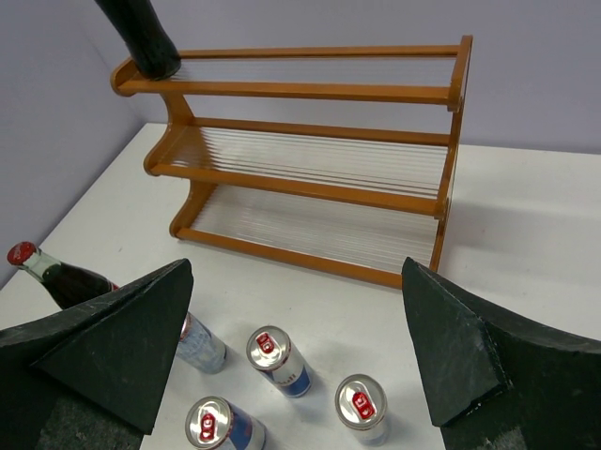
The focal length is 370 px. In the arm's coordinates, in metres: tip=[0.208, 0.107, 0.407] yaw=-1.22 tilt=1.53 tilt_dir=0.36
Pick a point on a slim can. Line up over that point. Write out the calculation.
Slim can: pixel (362, 405)
Where the gripper would land: (367, 409)
Gap right in the picture ~ -0.006 m
Gap up in the picture ~ 0.003 m
Picture right, in the arm's axes = (cos(yaw), sin(yaw)) = (cos(-1.22), sin(-1.22)) = (0.344, -0.939)
Picture up, in the arm's axes = (-sin(yaw), cos(yaw)) = (0.939, 0.344)
Move = gap right * picture right + gap up * picture up = -0.006 * (0.344, -0.939) + 0.003 * (0.939, 0.344) = (0.001, 0.007) m
Goal = tip + move = (0.208, 0.107) + (0.001, 0.007) = (0.209, 0.114) m
Distance to move = sqrt(0.001**2 + 0.007**2) = 0.007 m
Lined up before the move (within 0.02 m)? 0.007 < 0.02, so yes
